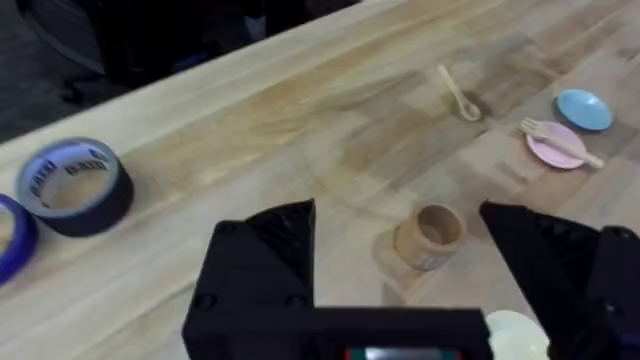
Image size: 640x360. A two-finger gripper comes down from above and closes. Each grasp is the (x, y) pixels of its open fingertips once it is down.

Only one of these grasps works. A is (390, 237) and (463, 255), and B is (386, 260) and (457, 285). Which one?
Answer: A

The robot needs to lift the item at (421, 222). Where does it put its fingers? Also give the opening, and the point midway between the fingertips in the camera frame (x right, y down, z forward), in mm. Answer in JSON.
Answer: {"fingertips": [[398, 212], [458, 263]], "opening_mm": 79, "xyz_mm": [117, 56, 386]}

